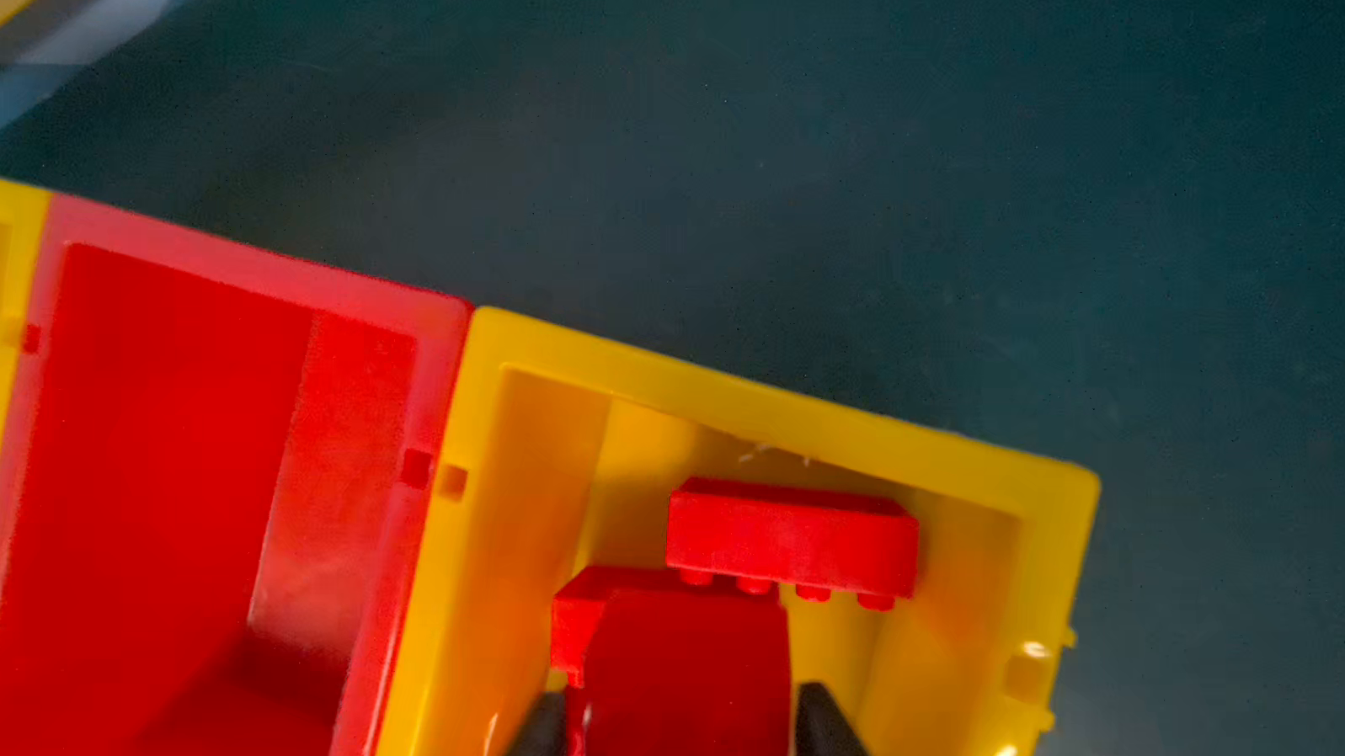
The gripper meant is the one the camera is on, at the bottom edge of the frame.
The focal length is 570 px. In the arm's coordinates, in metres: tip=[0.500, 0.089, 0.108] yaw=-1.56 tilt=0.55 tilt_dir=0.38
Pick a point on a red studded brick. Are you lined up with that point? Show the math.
Red studded brick: pixel (684, 718)
Going straight down, the gripper lands at: (653, 727)
Error right in the picture ≈ 0.006 m
Error up in the picture ≈ 0.005 m
Picture right, in the arm's axes = (cos(yaw), sin(yaw)) = (cos(-1.56), sin(-1.56)) = (0.011, -1.000)
Picture up, in the arm's axes = (-sin(yaw), cos(yaw)) = (1.000, 0.011)
Move = error right * picture right + error up * picture up = 0.006 * (0.011, -1.000) + 0.005 * (1.000, 0.011) = (0.005, -0.006) m
New position = tip + move = (0.500, 0.089) + (0.005, -0.006) = (0.505, 0.083) m
Length of the move = sqrt(0.005^2 + (-0.006)^2) = 0.008 m
Lined up (within 0.02 m)? 0.008 < 0.02, so yes
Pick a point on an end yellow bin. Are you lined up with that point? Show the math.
End yellow bin: pixel (726, 419)
Going straight down, the gripper lands at: (653, 727)
Error right in the picture ≈ 0.012 m
Error up in the picture ≈ 0.048 m
Picture right, in the arm's axes = (cos(yaw), sin(yaw)) = (cos(-1.56), sin(-1.56)) = (0.011, -1.000)
Picture up, in the arm's axes = (-sin(yaw), cos(yaw)) = (1.000, 0.011)
Move = error right * picture right + error up * picture up = 0.012 * (0.011, -1.000) + 0.048 * (1.000, 0.011) = (0.048, -0.011) m
New position = tip + move = (0.500, 0.089) + (0.048, -0.011) = (0.548, 0.078) m
Length of the move = sqrt(0.048^2 + (-0.011)^2) = 0.049 m
Lined up (within 0.02 m)? 0.049 >= 0.02, so no
